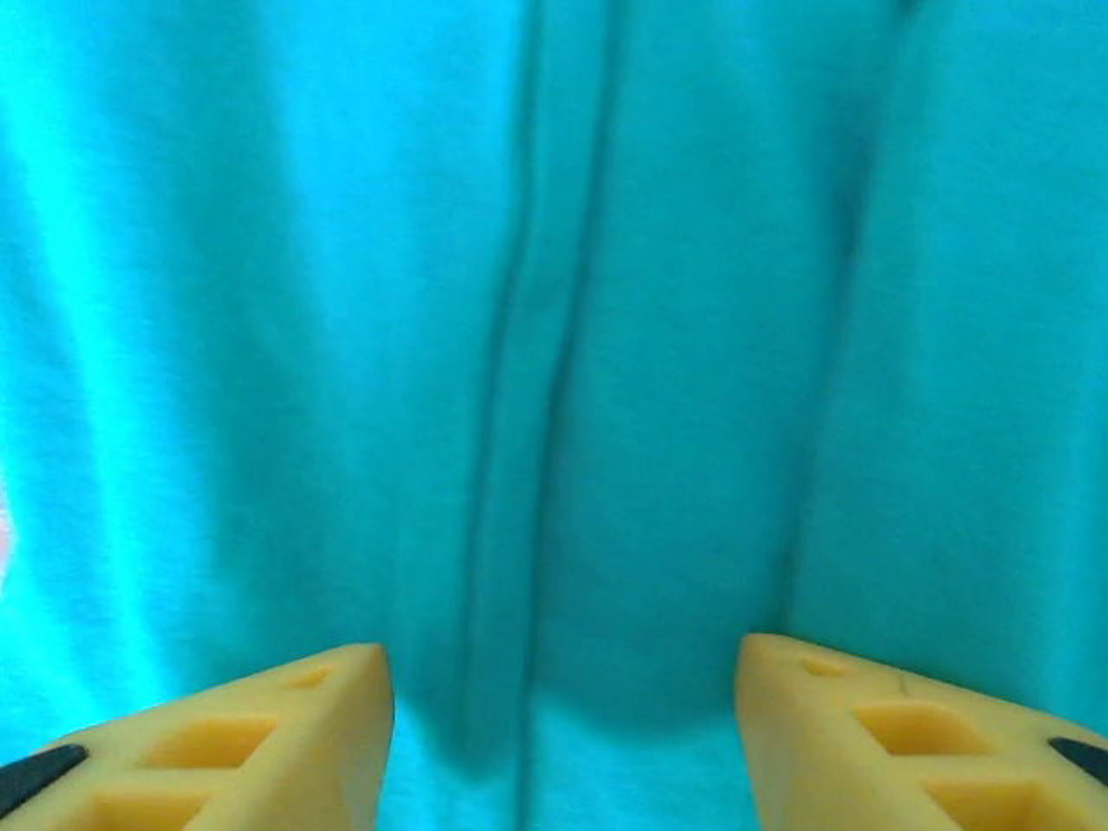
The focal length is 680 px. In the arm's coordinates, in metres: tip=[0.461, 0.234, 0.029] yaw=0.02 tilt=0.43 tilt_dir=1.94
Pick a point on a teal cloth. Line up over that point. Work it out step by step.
Teal cloth: pixel (541, 347)
Where the gripper would land: (565, 669)
Offset right in the picture ≈ -0.001 m
Offset up in the picture ≈ 0.045 m
Picture right, in the arm's axes = (cos(yaw), sin(yaw)) = (cos(0.02), sin(0.02)) = (1.000, 0.020)
Picture up, in the arm's axes = (-sin(yaw), cos(yaw)) = (-0.020, 1.000)
Move = offset right × picture right + offset up × picture up = -0.001 × (1.000, 0.020) + 0.045 × (-0.020, 1.000) = (-0.002, 0.045) m
Target = tip + move = (0.461, 0.234) + (-0.002, 0.045) = (0.459, 0.279) m
Distance to move = √((-0.002)² + 0.045²) = 0.045 m
Lined up to begin with (within 0.02 m)? 0.045 ≥ 0.02, so no
